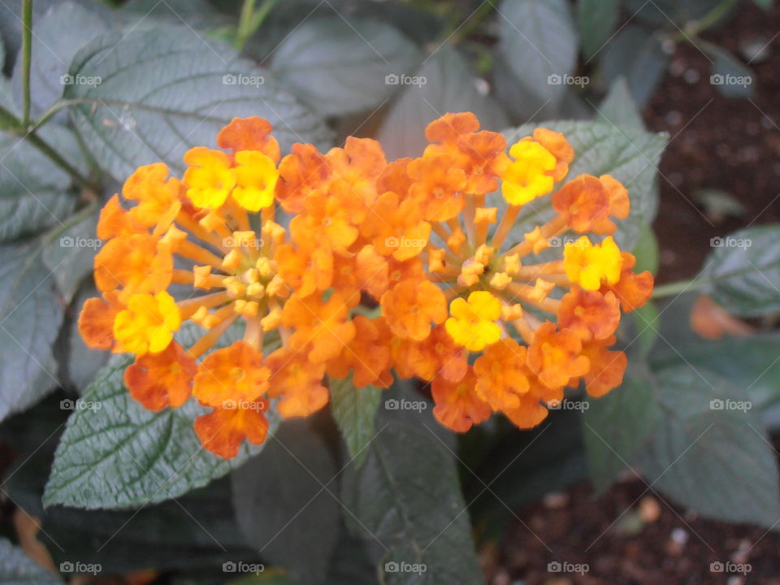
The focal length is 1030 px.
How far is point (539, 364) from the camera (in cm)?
11.6
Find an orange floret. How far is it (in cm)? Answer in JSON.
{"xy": [318, 326], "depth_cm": 11.4}
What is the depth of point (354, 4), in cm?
18.7
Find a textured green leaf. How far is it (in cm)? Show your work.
Pixel: (172, 97)
Edge pixels: (65, 93), (323, 124)
Span in the image = sqrt((323 - 65)**2 + (124 - 93)**2) = 260 px
Real span ~ 3.4 cm
Distance = focal length * real span / span in the image = 1030 * 3.4 / 260 = 13.5 cm
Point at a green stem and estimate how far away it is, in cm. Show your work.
Pixel: (60, 162)
Edge pixels: (17, 132), (99, 192)
Span in the image = sqrt((99 - 17)**2 + (192 - 132)**2) = 102 px
Real span ~ 1.4 cm
Distance = focal length * real span / span in the image = 1030 * 1.4 / 102 = 14.1 cm
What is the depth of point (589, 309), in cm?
11.7
